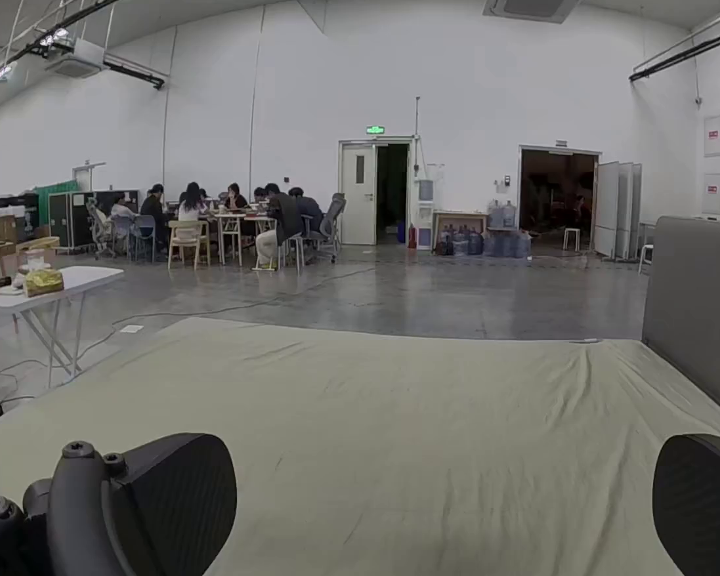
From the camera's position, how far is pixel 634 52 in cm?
509.5

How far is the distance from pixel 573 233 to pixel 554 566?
7867mm

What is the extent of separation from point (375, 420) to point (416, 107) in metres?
6.836

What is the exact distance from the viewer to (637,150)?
5638mm

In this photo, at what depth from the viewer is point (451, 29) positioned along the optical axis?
5.939 meters

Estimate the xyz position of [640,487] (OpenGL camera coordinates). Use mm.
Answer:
(509, -409, -513)

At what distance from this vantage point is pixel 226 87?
23.728 feet

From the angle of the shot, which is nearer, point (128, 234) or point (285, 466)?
point (285, 466)

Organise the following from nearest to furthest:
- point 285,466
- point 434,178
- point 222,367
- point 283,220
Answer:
point 285,466 → point 222,367 → point 283,220 → point 434,178

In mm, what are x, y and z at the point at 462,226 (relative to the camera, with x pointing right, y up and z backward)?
(1827, 1115, -6457)

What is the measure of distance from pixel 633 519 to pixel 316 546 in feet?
1.774

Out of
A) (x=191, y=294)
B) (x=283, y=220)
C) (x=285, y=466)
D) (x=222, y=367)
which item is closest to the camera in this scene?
(x=285, y=466)

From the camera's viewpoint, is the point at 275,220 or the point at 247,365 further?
the point at 275,220

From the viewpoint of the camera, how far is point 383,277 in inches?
192.77

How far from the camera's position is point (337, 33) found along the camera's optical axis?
21.157ft

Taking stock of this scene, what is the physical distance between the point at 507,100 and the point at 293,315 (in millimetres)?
5703

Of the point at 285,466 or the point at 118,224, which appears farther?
the point at 118,224

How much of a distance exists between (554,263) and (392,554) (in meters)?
6.083

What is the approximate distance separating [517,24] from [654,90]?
3.242m

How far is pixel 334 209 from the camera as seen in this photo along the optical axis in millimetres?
5411

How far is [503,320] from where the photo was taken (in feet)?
10.479

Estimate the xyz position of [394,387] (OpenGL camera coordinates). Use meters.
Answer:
(0.093, -0.285, -1.047)

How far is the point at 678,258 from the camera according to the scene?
0.904 m
